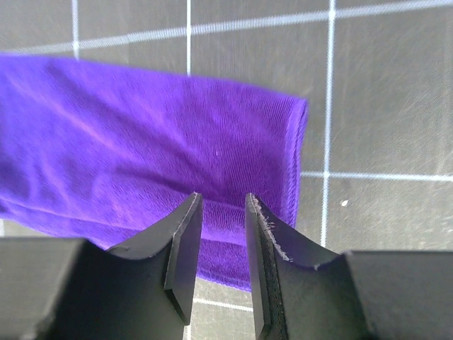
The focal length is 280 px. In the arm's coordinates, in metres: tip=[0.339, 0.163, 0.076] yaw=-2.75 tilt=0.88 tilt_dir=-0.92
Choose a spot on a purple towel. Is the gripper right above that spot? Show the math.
Purple towel: at (107, 145)
Where the gripper would land: (245, 192)
Error right in the image: about -0.119 m
Error up in the image: about 0.035 m
Image right, in the arm's axes = (cos(yaw), sin(yaw)) = (cos(-2.75), sin(-2.75)) = (-0.924, -0.382)
Image up, in the arm's axes = (-sin(yaw), cos(yaw)) = (0.382, -0.924)
Move = error right * image right + error up * image up = -0.119 * (-0.924, -0.382) + 0.035 * (0.382, -0.924) = (0.123, 0.013) m
Goal = tip + move = (0.339, 0.163) + (0.123, 0.013) = (0.462, 0.176) m
Distance to move = sqrt(0.123^2 + 0.013^2) = 0.124 m
Lined up (within 0.02 m)? 0.124 >= 0.02, so no
